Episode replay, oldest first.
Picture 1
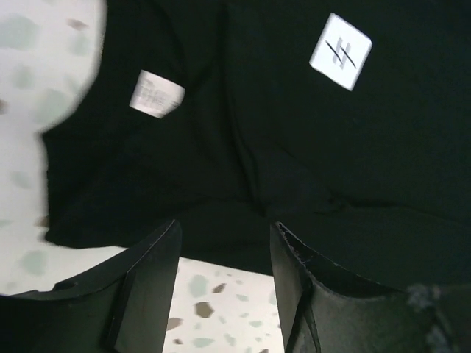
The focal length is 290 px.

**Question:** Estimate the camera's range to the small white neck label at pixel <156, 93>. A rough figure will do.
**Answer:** 22 centimetres

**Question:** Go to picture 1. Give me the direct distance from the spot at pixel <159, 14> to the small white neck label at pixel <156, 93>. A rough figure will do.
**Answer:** 6 centimetres

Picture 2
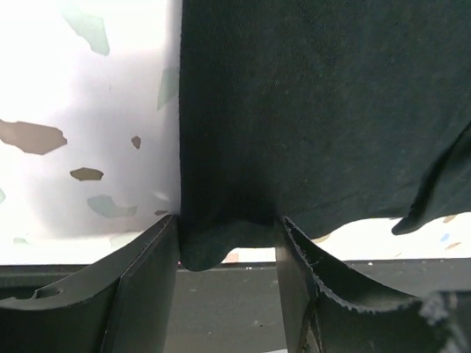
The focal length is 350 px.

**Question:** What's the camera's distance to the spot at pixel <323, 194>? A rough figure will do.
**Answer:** 16 centimetres

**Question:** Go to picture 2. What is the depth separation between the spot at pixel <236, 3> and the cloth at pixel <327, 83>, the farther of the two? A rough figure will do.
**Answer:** 3 centimetres

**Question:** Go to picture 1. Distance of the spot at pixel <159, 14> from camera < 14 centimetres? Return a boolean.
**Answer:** false

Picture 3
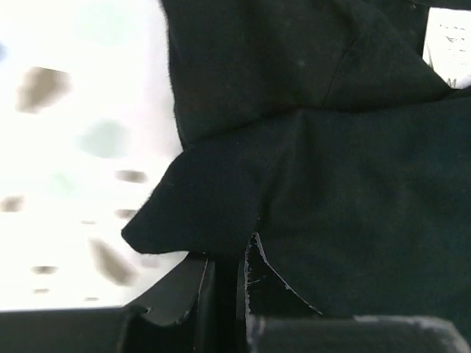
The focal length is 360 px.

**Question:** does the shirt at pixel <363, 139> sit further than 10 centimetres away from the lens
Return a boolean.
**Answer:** true

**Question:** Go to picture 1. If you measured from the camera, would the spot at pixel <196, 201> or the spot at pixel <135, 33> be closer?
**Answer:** the spot at pixel <135, 33>

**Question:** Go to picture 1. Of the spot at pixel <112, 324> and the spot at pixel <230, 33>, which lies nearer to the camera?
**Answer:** the spot at pixel <112, 324>

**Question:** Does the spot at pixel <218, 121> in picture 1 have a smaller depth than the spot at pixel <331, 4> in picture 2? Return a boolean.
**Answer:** false

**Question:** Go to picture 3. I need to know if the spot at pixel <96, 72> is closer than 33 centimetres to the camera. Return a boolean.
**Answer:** true

